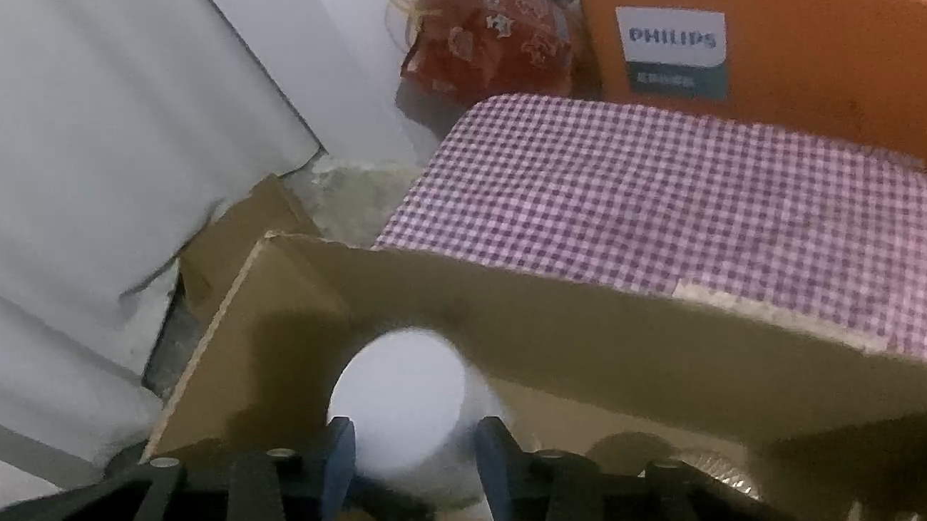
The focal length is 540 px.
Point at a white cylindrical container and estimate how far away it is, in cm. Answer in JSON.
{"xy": [399, 394], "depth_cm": 15.5}
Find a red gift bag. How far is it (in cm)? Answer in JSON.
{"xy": [485, 37], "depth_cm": 77.9}
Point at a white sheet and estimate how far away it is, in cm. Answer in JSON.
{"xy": [28, 101], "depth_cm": 71.1}
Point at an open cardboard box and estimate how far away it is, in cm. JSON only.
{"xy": [634, 343], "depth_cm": 17.0}
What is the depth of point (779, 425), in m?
0.17
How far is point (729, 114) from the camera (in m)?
0.40
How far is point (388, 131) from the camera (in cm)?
101.7
